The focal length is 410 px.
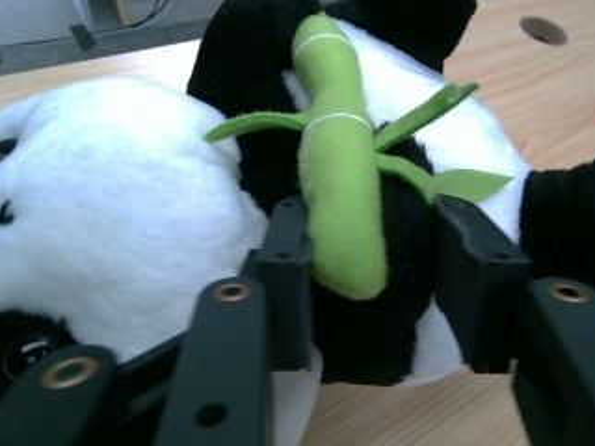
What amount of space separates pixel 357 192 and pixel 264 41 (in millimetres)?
72

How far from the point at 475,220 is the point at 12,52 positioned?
1.497m

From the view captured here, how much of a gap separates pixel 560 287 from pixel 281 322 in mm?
51

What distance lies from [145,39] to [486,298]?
4.829 ft

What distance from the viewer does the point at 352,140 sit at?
9.4 centimetres

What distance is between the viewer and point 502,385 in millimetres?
177

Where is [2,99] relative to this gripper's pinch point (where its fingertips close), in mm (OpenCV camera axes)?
(-189, -79, 136)

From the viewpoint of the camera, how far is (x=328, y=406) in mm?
168

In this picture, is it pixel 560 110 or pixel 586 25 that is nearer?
pixel 560 110

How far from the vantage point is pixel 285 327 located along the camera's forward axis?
0.078 m

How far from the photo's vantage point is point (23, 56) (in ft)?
4.000

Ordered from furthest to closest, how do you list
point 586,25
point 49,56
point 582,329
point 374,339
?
point 49,56, point 586,25, point 374,339, point 582,329

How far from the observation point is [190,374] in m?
0.056

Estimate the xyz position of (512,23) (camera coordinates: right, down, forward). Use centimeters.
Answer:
(20.7, -19.3, 37.0)

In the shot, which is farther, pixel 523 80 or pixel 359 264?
pixel 523 80

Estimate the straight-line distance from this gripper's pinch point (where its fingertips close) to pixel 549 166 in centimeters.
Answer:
22.0

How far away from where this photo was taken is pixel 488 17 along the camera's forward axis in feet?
1.216

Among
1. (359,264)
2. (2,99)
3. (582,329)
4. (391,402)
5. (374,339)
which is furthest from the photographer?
(2,99)

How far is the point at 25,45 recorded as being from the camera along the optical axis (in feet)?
4.081

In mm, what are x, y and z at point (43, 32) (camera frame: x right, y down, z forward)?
(-766, -579, 1289)

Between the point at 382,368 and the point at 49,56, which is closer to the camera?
the point at 382,368

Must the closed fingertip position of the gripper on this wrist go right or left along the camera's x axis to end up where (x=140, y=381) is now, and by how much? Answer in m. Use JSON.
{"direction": "left", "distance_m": 0.046}

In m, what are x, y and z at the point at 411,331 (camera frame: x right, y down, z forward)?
(0.030, 0.028, 0.103)

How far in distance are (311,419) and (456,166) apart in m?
0.118

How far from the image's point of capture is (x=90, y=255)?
0.331 feet

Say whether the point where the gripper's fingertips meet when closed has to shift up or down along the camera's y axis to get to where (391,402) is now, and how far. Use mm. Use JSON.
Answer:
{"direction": "down", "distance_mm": 70}

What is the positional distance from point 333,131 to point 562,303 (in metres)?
0.060
